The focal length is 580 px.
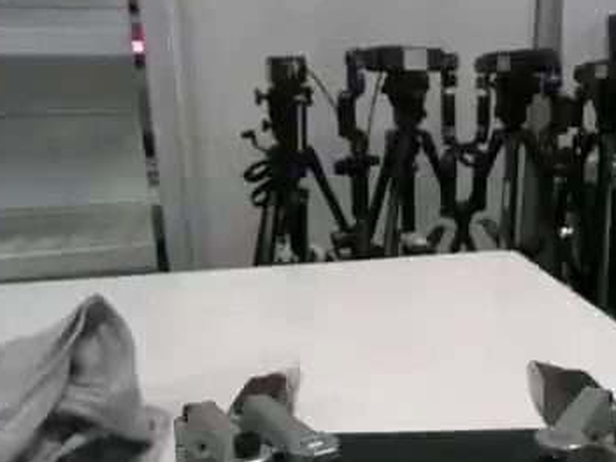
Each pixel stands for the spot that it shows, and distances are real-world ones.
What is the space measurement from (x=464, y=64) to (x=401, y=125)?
1.872 ft

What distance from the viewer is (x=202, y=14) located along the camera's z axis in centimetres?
158.0

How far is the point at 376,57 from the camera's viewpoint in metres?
1.224

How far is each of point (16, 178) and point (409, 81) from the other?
0.901 meters

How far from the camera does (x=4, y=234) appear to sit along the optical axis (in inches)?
48.64

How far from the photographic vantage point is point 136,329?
1.862 feet

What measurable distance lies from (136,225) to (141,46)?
0.407 meters

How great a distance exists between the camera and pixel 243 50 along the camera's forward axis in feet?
5.296

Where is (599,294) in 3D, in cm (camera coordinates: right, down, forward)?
(69.0, 14.9, 128.4)

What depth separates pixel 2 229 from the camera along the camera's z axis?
1.264 m

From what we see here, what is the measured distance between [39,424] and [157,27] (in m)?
1.237

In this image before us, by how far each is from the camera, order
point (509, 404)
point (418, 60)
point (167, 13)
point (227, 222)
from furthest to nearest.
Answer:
point (227, 222), point (167, 13), point (418, 60), point (509, 404)

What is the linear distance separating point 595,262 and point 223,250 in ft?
3.280

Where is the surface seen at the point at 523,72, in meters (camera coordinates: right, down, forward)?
(0.484, -0.355, 1.259)

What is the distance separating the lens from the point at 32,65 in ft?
4.526

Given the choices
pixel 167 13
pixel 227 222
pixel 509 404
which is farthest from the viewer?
pixel 227 222

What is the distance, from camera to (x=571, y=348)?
18.02 inches

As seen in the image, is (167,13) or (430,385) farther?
(167,13)

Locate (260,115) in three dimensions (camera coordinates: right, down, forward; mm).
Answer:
(-121, -313, 1644)

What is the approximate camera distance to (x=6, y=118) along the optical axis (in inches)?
54.82

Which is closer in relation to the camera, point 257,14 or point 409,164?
point 409,164

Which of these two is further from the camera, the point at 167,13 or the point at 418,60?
the point at 167,13

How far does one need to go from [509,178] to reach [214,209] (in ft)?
2.652
